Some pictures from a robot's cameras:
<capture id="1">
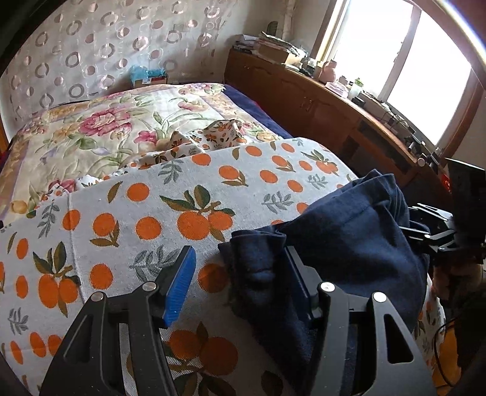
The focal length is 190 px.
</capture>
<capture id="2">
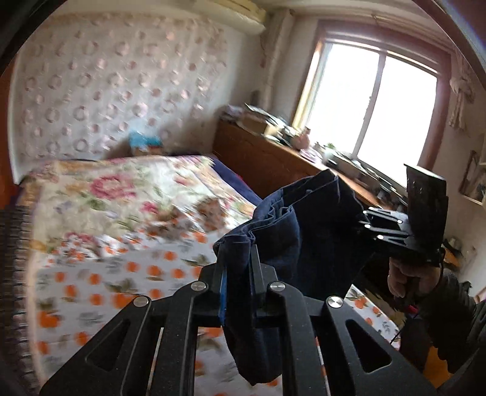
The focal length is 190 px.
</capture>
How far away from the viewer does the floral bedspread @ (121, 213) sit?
Roughly 632 millimeters.
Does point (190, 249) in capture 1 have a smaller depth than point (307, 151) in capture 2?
Yes.
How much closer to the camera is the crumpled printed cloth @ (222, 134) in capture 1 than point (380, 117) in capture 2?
462 millimeters.
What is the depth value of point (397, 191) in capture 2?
Roughly 1063 millimeters.
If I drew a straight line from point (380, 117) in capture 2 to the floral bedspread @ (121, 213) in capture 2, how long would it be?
Roughly 1827 millimeters.
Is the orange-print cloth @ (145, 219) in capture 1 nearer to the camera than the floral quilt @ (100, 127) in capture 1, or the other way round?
The orange-print cloth.
